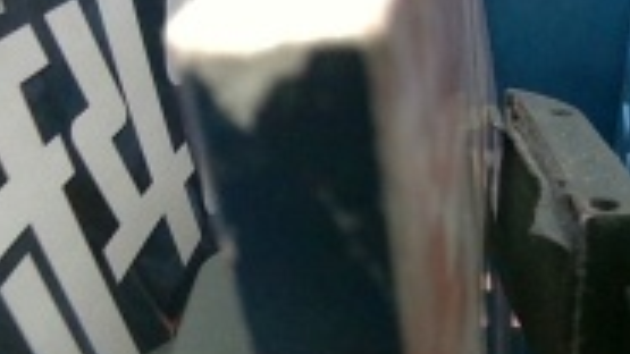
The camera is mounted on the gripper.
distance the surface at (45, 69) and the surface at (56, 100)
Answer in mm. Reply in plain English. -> Straight-line distance, the surface at (45, 69) to the surface at (56, 100): 4 mm.
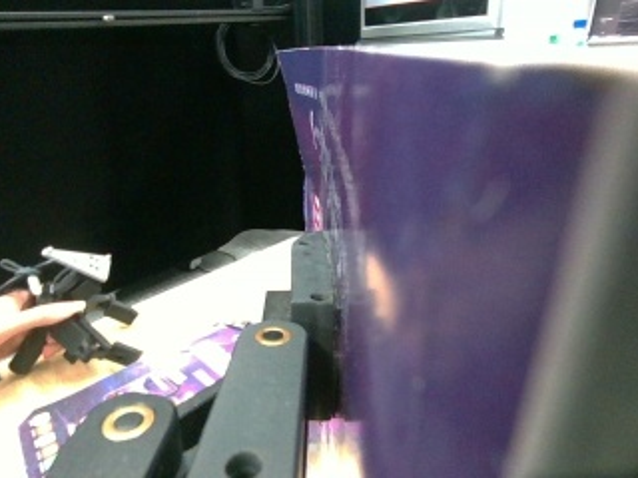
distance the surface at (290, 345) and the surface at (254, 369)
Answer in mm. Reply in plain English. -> Straight-line distance, the surface at (290, 345) to the surface at (254, 369): 9 mm.
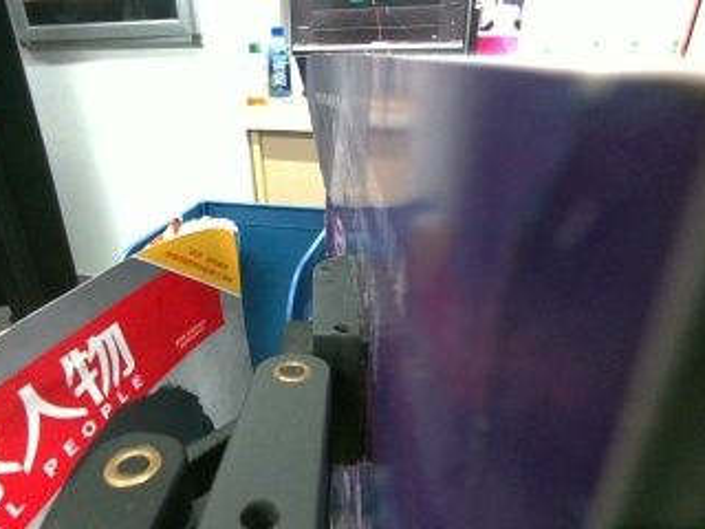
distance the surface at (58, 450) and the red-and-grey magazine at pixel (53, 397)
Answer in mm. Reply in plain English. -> Straight-line distance, the surface at (58, 450) to the red-and-grey magazine at pixel (53, 397): 21 mm.
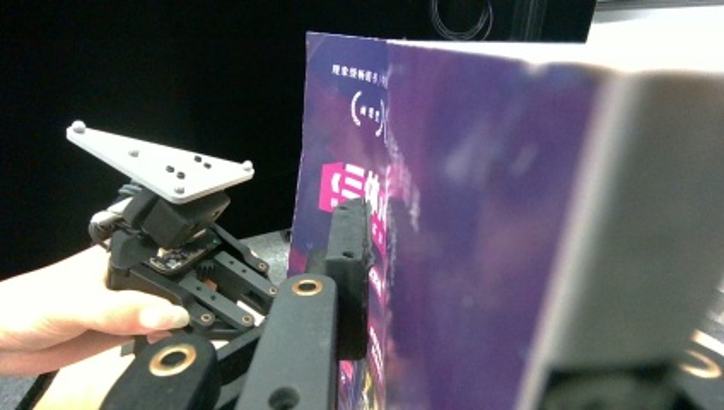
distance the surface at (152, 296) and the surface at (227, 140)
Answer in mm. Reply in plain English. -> Straight-line distance, the surface at (152, 296) to the surface at (227, 140): 1089 mm.
